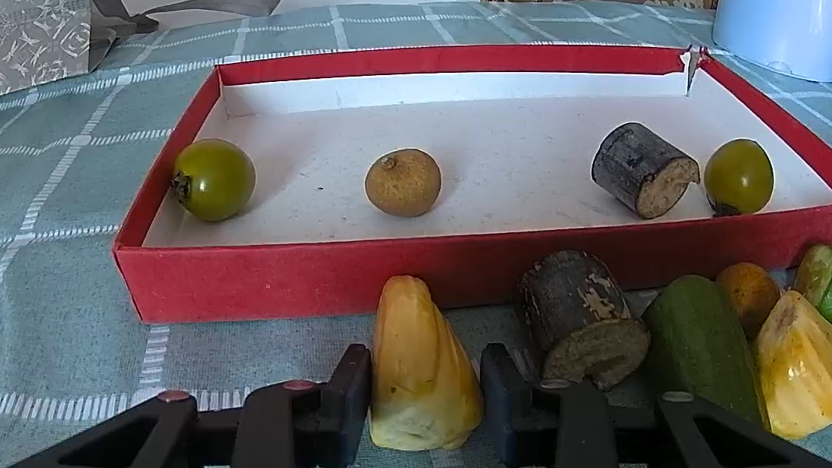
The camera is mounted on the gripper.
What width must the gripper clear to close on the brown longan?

I'd put it at 1.2 inches.

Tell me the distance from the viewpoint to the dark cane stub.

Maybe 8.8 inches.

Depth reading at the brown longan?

8.7 inches from the camera.

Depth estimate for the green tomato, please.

Its depth is about 8.7 inches.

